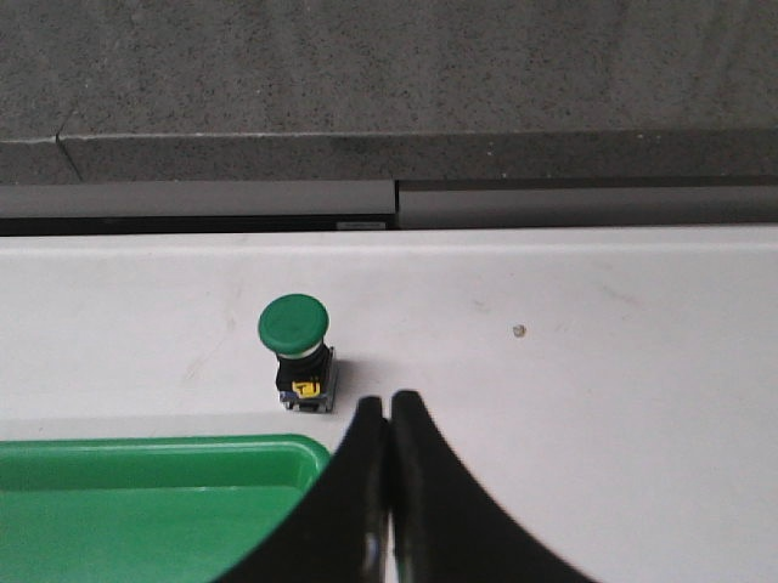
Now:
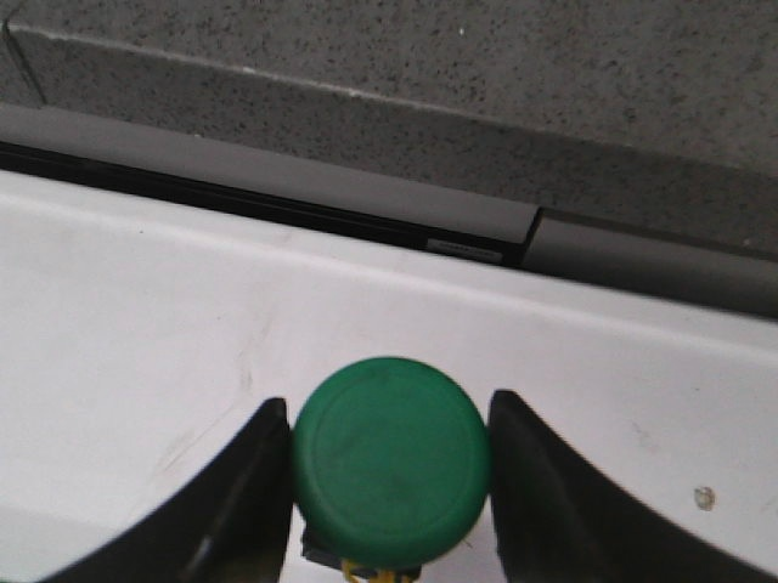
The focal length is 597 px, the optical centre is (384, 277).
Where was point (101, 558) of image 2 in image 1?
on the gripper
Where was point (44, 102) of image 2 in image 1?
[81, 180]
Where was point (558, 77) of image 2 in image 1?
[375, 105]
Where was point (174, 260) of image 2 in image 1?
[174, 266]
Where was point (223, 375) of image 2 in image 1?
[216, 323]
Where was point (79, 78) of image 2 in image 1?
[102, 160]
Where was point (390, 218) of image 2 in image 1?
[309, 214]
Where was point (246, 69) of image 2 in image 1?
[198, 134]
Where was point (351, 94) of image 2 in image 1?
[259, 135]
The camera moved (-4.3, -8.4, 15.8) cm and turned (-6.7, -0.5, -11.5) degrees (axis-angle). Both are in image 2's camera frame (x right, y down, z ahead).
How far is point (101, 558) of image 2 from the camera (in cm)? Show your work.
In image 1: it moves with the camera, so can't triangulate
Depth: about 6.6 cm
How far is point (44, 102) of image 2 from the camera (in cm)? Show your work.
In image 1: (81, 180)
Lens distortion: small
With the camera's turn undone = (81, 180) rotated by (6.7, 0.5, 11.5) degrees = (111, 47)
Parallax in x = 111 - 44 = 67 px
Pixels from centre = 111 - 384 = -273 px
Depth = (focal length * move right - pixels from centre * move ahead) / parallax = (597 * (-4.3) - (-273) * 15.8) / 67 = (-2567.1 - (-4313.4)) / 67 = 1746.3 / 67 = 26.1 cm
